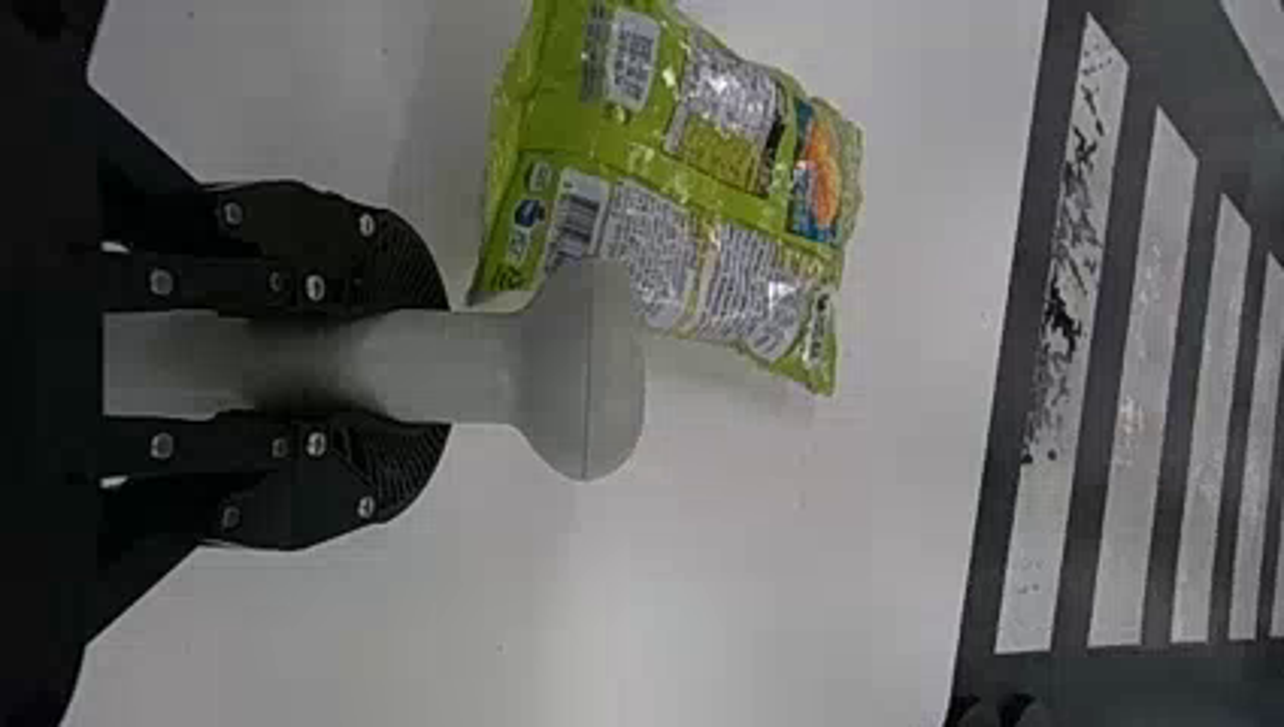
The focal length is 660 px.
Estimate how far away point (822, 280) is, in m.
0.356
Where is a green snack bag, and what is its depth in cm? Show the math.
Position in the image: (676, 168)
Endpoints: (645, 315), (717, 39)
Size in the image = sqrt((717 - 645)^2 + (315 - 39)^2) = 285 px
Actual size: about 12.9 cm
Distance = focal length * actual size / size in the image = 660 * 12.9 / 285 = 29.9 cm
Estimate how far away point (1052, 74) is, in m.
2.201
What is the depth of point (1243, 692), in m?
3.769
